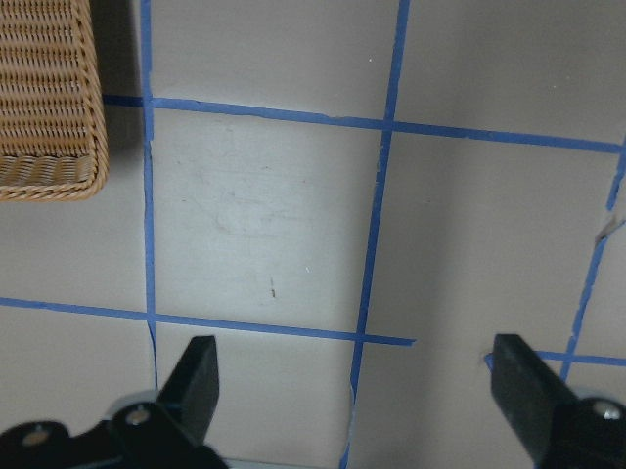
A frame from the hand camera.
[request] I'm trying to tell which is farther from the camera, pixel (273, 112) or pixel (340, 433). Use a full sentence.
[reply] In terms of distance to the camera, between pixel (273, 112) and pixel (340, 433) the larger belongs to pixel (340, 433).
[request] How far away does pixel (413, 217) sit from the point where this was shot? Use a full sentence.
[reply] Along the camera's viewing axis, pixel (413, 217) is 481 mm out.
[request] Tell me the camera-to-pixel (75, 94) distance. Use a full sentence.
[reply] The distance from the camera to pixel (75, 94) is 442 mm.
